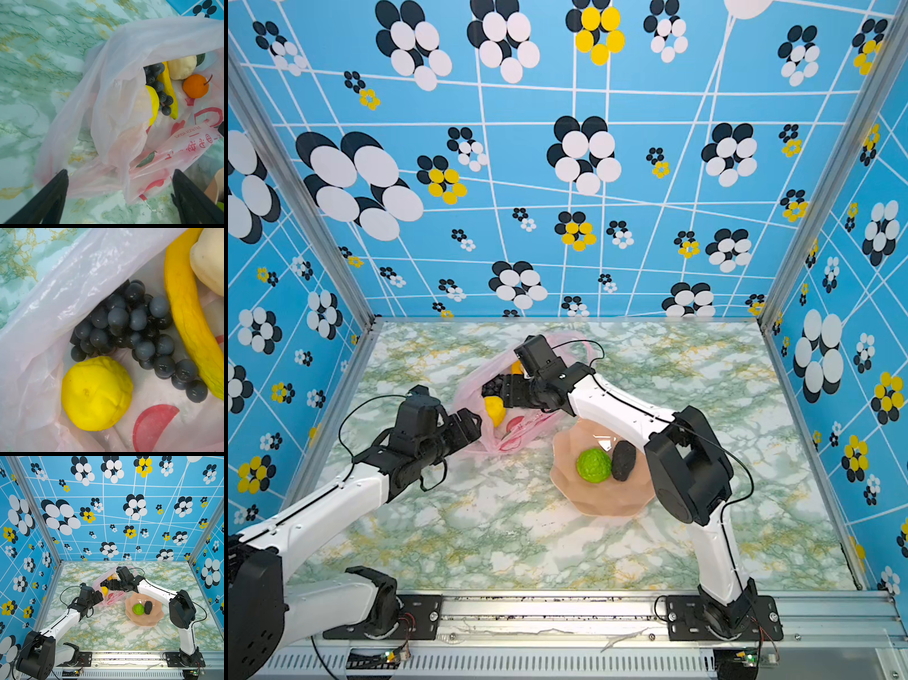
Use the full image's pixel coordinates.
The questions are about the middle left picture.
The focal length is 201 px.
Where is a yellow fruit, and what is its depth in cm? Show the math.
Pixel: (96, 393)
Edge pixels: (62, 405), (132, 383)
Span in pixels = sqrt((132 - 62)^2 + (405 - 383)^2) = 73 px
True span: about 6.5 cm
Distance from the camera = focal length * true span / span in pixels = 201 * 6.5 / 73 = 17.9 cm
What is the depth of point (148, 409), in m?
0.21
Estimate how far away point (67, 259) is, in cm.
11.2
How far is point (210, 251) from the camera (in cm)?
15.1
